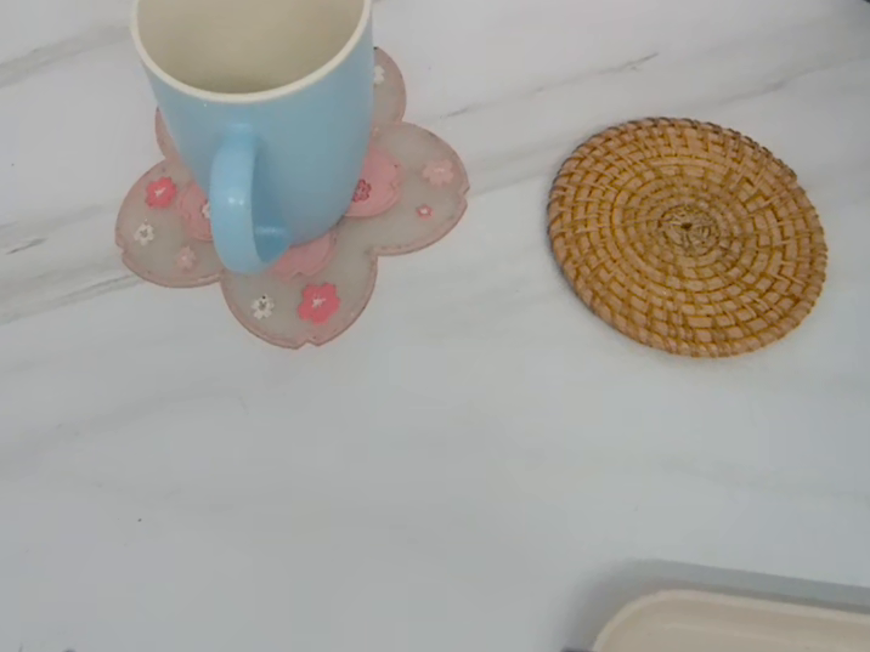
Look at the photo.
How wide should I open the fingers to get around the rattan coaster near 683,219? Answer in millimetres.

Something like 107mm.

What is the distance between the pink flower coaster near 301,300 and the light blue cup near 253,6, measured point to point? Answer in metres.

I'd say 0.11m.

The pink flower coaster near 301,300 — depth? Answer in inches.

I'd say 13in.

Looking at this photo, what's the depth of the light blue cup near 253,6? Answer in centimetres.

That's 32cm.

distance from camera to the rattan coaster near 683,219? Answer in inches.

I'd estimate 13in.

